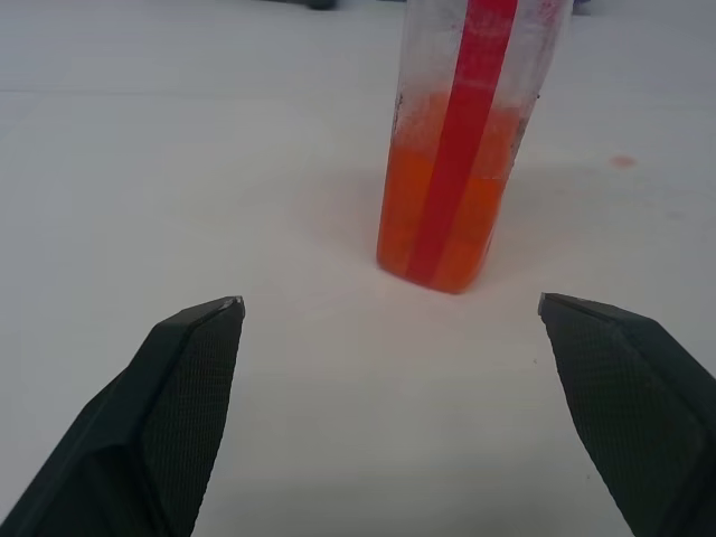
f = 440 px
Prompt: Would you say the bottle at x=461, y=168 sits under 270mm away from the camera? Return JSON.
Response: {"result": true}

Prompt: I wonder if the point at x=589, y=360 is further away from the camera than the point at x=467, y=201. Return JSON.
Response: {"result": false}

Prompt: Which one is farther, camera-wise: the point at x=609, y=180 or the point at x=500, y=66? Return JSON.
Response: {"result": "point at x=609, y=180"}

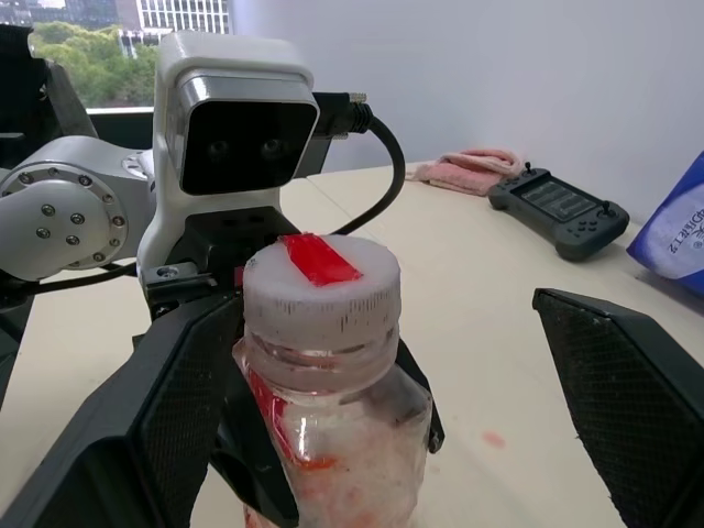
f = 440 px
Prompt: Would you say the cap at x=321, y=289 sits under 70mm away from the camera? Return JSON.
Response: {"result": false}

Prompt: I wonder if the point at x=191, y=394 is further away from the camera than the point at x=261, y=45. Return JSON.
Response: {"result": false}

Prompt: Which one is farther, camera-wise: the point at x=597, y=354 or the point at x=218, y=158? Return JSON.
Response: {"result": "point at x=218, y=158"}

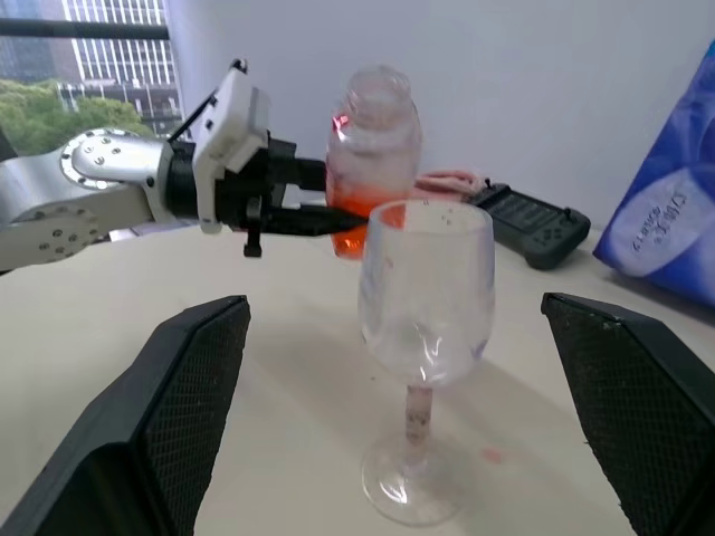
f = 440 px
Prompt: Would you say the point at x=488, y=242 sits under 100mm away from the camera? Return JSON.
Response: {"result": false}

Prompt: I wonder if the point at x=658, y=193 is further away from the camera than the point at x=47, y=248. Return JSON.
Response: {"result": true}

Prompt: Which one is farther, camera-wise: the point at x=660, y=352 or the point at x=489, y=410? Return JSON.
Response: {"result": "point at x=489, y=410"}

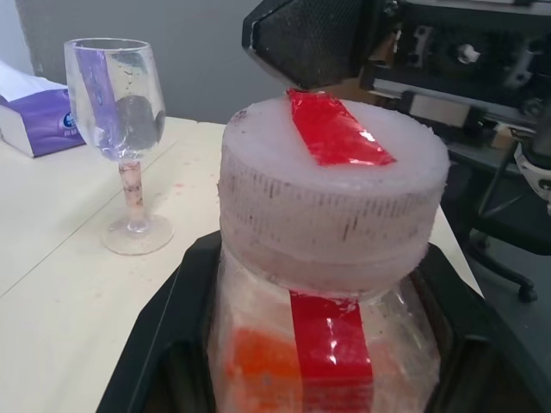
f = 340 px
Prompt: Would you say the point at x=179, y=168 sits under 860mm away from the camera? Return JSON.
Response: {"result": true}

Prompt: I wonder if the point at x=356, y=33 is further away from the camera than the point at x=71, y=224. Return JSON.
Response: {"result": false}

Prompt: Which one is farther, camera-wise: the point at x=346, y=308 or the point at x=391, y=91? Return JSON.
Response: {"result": "point at x=391, y=91"}

